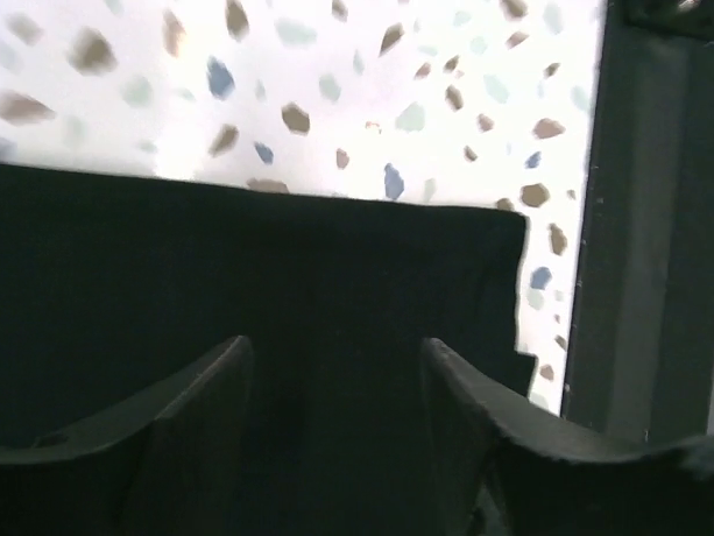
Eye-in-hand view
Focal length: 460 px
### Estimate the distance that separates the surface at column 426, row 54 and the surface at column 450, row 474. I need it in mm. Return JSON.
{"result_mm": 220}

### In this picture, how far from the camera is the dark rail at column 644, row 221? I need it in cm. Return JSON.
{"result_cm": 28.4}

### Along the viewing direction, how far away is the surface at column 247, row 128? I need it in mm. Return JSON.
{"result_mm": 228}

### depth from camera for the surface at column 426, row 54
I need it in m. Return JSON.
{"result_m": 0.250}

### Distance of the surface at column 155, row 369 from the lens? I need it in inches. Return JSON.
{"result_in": 8.5}

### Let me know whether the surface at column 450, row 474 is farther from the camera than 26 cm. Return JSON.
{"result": false}

